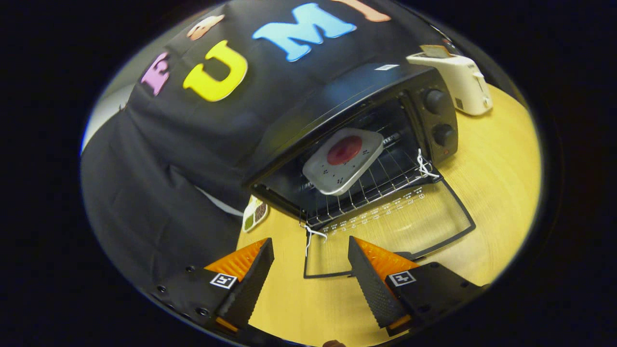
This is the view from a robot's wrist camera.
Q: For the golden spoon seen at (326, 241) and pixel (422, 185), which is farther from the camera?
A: I can't tell, because I don't see any golden spoon.
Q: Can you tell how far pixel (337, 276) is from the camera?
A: About 21.1 centimeters
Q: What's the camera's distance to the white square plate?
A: About 24.3 centimeters
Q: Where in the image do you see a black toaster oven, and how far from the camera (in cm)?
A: (337, 103), 16.0 centimeters
